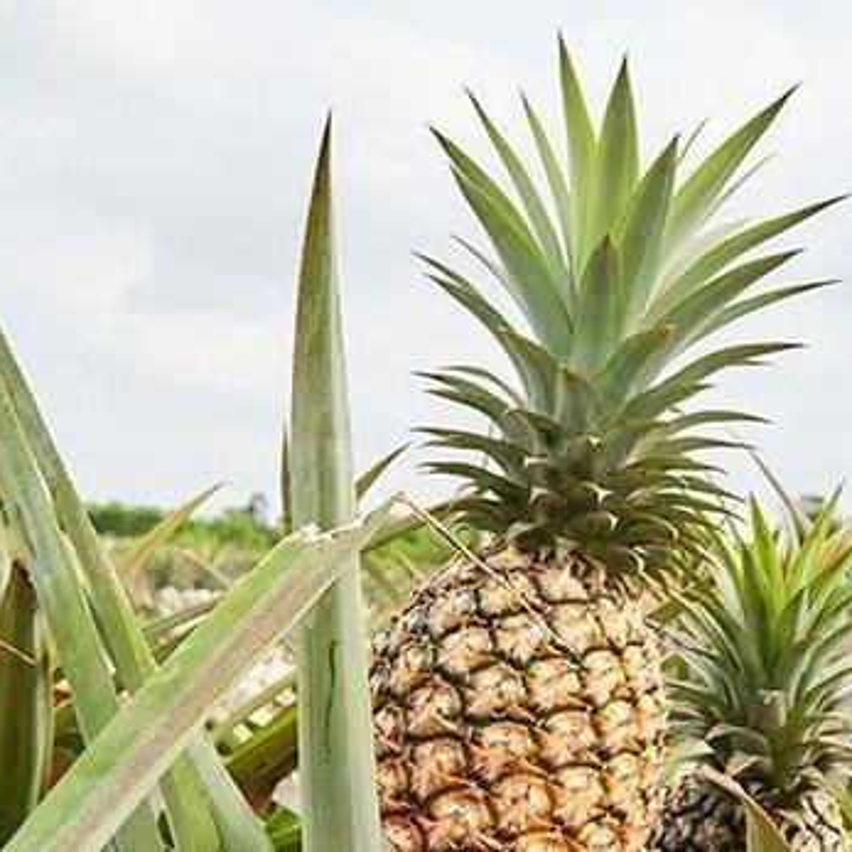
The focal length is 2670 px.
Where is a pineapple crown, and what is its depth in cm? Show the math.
Location: (607, 330)
Edges: (578, 551), (627, 65)
Apparent span = √((627 − 578)² + (551 − 65)²) = 488 px
Real span ≈ 19.5 cm
Distance = focal length × real span / apparent span = 2670 × 19.5 / 488 = 106.7 cm
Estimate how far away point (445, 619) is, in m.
1.025
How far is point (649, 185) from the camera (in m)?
1.036
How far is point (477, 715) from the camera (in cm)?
100.4
